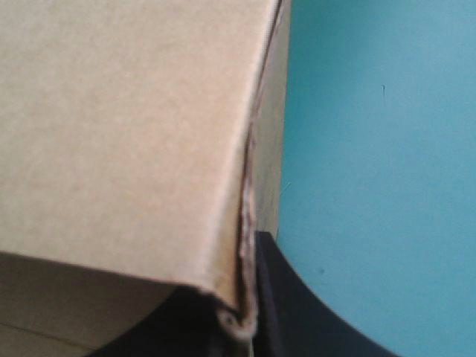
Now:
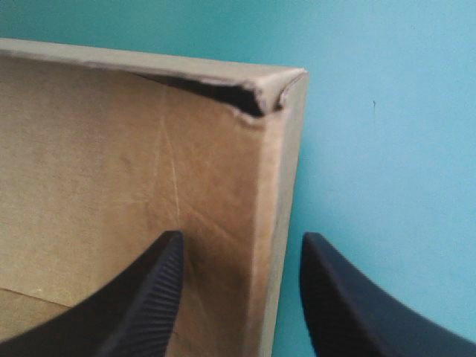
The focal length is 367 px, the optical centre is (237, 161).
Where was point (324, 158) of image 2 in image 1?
[337, 112]
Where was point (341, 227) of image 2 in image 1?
[350, 160]
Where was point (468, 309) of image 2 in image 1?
[465, 227]
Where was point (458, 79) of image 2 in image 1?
[443, 69]
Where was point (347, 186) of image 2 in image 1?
[356, 132]
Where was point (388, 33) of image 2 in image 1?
[389, 40]
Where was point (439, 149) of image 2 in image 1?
[431, 111]
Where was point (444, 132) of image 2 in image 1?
[434, 100]
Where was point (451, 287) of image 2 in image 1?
[447, 209]
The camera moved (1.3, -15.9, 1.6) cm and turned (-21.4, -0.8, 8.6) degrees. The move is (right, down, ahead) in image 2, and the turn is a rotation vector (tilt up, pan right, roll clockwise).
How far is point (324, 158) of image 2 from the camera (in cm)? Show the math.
In image 1: (337, 112)
Lens distortion: small
Without the rotation = (337, 112) rotated by (21.4, 0.8, -8.6) degrees = (336, -61)
Disparity in y = -61 − 158 = -219 px
Pixels from centre = -61 − 161 = -222 px
Depth = (focal length × move down − pixels from centre × move ahead) ÷ disparity = (367 × (-15.9) − (-222) × 1.6) ÷ (-219) = (-5835.3 − (-355.2)) ÷ (-219) = -5480.1 ÷ (-219) = 25.0 cm
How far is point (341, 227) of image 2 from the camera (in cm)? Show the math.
In image 1: (350, 160)
Lens distortion: small
Without the rotation = (350, 160) rotated by (21.4, 0.8, -8.6) degrees = (353, -4)
Disparity in y = -4 − 227 = -231 px
Pixels from centre = -4 − 161 = -165 px
Depth = (focal length × move down − pixels from centre × move ahead) ÷ disparity = (367 × (-15.9) − (-165) × 1.6) ÷ (-231) = (-5835.3 − (-264)) ÷ (-231) = -5571.3 ÷ (-231) = 24.1 cm
